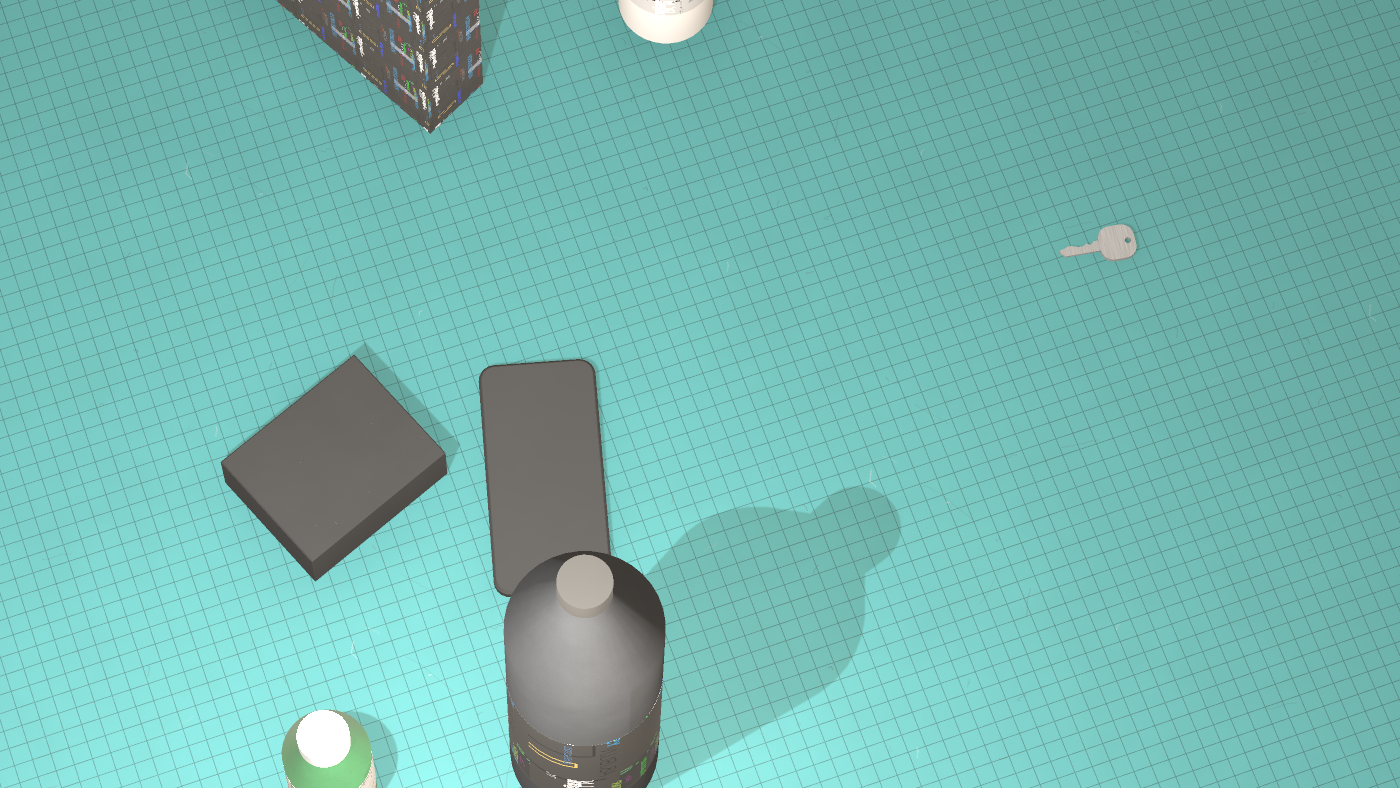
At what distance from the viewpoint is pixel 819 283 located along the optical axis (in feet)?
8.672

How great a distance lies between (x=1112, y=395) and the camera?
8.601ft

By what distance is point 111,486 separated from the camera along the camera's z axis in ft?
8.475

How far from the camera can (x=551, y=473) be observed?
8.481 ft

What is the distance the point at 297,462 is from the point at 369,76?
10.72 inches

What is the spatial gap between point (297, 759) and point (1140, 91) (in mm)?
698

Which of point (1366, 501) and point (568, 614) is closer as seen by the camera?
point (568, 614)

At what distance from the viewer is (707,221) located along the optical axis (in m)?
2.656

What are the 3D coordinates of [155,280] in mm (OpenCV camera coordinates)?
(-336, -70, 2632)

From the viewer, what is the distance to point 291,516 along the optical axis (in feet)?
8.331

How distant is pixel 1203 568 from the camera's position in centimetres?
258.3

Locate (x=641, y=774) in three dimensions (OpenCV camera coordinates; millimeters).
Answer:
(-34, 221, 2481)

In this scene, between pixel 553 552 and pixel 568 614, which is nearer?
pixel 568 614

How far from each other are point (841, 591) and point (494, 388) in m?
0.246

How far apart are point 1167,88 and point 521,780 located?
61.0 centimetres

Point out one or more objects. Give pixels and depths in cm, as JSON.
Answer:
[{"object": "bottle", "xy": [584, 674], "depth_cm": 228.4}, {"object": "key", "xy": [1108, 244], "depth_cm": 265.5}]

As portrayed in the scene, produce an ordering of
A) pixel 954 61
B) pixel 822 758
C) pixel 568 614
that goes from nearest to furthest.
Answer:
1. pixel 568 614
2. pixel 822 758
3. pixel 954 61

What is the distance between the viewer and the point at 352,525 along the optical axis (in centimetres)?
253.8
